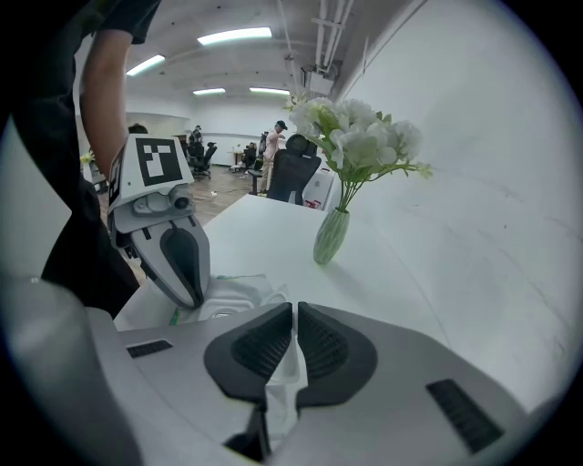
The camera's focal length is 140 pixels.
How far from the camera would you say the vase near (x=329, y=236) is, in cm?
Estimated at 27.0 centimetres.

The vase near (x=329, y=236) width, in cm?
Looks like 5.4 centimetres.

